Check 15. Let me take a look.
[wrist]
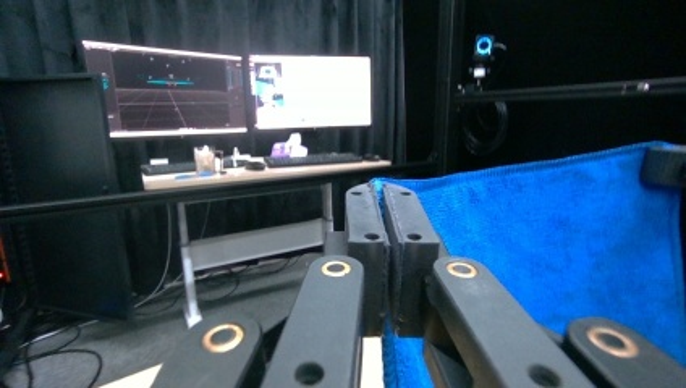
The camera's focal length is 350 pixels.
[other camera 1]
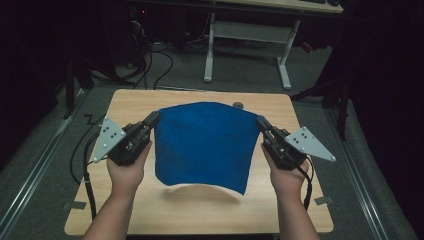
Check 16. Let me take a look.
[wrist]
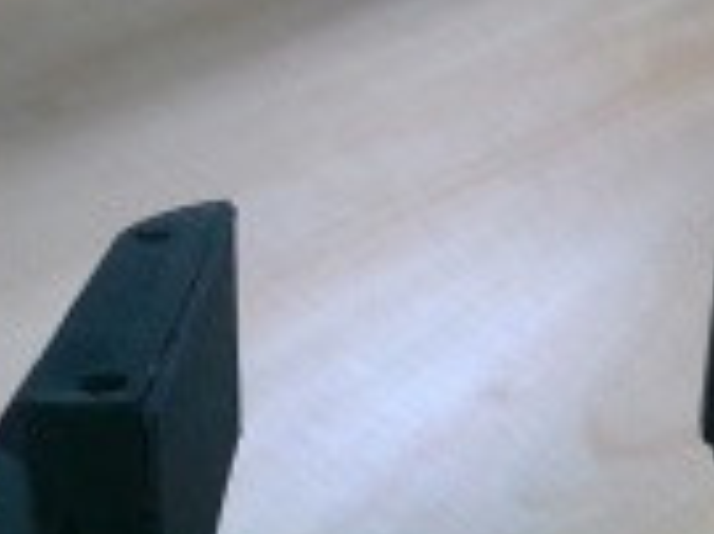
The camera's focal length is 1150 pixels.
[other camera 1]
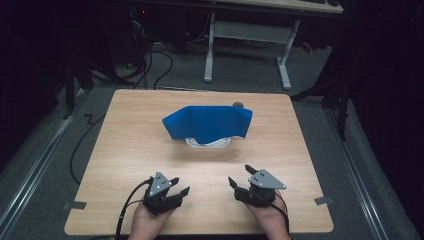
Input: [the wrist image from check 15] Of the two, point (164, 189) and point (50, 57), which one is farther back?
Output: point (50, 57)
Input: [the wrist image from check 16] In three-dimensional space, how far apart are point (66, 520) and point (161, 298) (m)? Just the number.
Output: 0.02
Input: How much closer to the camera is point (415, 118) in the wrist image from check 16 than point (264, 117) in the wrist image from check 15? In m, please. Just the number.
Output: 1.47
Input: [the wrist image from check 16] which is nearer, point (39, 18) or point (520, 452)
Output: point (520, 452)
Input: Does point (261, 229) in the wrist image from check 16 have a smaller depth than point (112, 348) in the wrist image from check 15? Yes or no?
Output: yes
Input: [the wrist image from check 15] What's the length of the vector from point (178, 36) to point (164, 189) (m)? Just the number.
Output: 1.15
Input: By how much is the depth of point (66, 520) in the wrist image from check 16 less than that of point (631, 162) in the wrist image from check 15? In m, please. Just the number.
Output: 0.16
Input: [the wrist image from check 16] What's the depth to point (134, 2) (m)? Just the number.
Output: 0.23
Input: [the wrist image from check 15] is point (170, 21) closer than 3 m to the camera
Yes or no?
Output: yes
